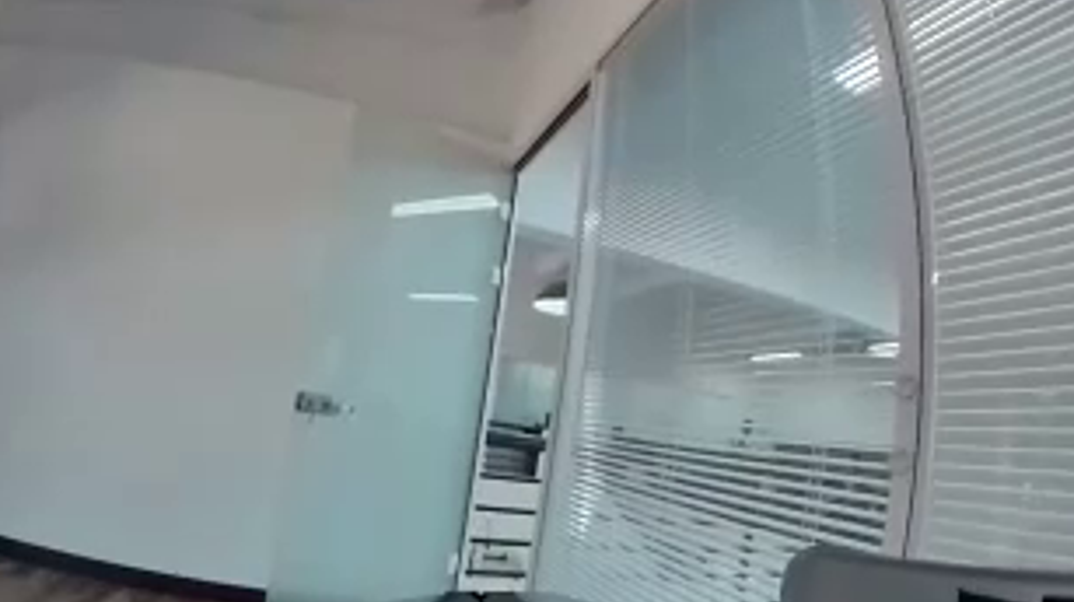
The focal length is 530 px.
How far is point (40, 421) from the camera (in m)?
2.025
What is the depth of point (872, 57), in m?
0.696
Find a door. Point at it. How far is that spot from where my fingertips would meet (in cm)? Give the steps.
Where the fingertips would meet: pixel (503, 577), depth: about 11.0 cm
Door: pixel (390, 397), depth: about 228.7 cm
Forward = object depth - fingertip depth = 228.7 - 11.0 = 217.7 cm
Right of the fingertips: about -34.4 cm
Down from the fingertips: about 22.0 cm
Straight-line distance = sqrt(forward^2 + right^2 + down^2) = sqrt(217.7^2 + (-34.4)^2 + 22.0^2) = 221.5 cm
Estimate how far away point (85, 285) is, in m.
2.125
